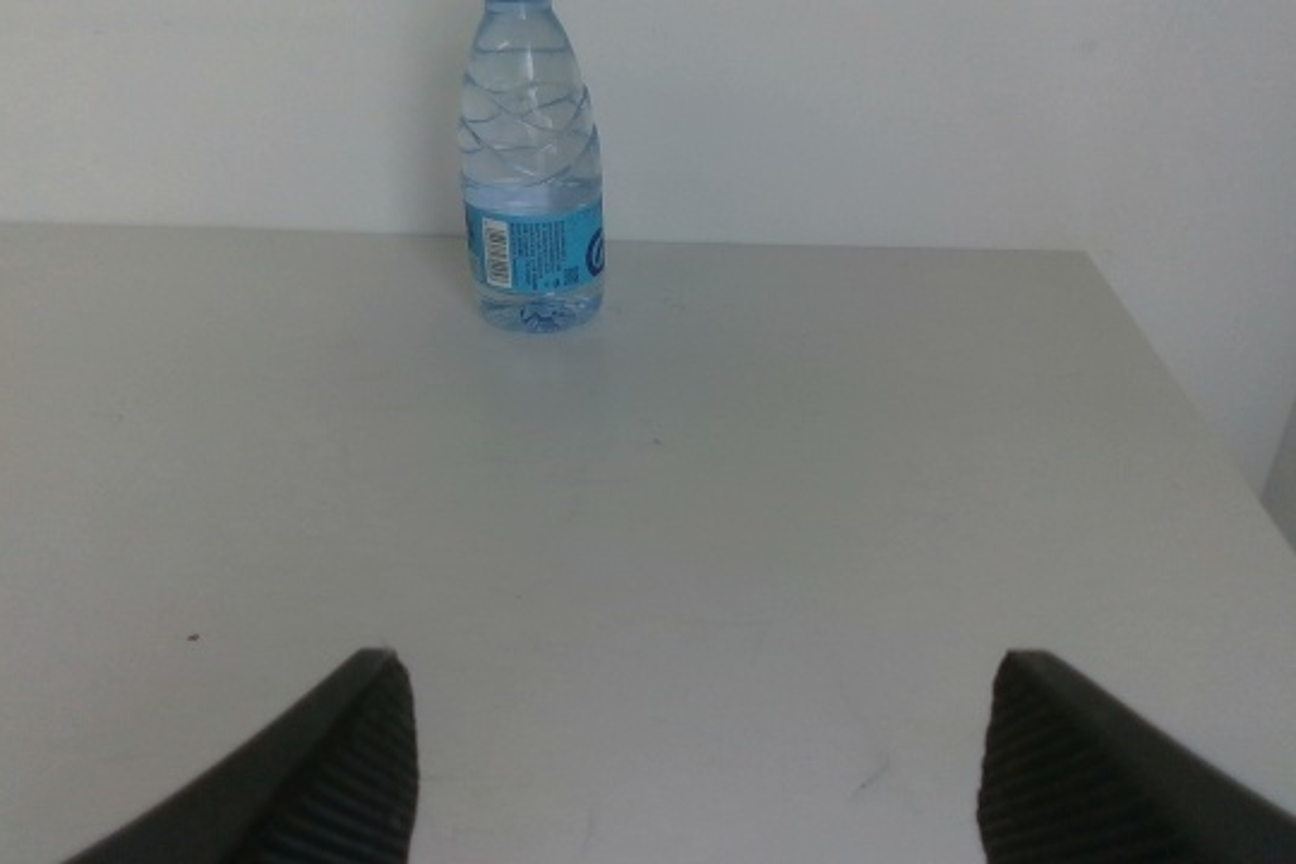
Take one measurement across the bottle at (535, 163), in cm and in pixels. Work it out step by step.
Actual size: about 6.4 cm
Edge pixels: (461, 170), (598, 159)
Apparent size = sqrt((598 - 461)^2 + (170 - 159)^2) = 137 px
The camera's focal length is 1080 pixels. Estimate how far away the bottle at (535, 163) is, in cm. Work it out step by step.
Depth = focal length * actual size / apparent size = 1080 * 6.4 / 137 = 50.5 cm
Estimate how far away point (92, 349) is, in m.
0.528
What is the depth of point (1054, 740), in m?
0.100
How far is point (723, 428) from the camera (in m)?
0.465
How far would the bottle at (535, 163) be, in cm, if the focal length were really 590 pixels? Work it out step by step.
Depth = focal length * actual size / apparent size = 590 * 6.4 / 137 = 27.6 cm
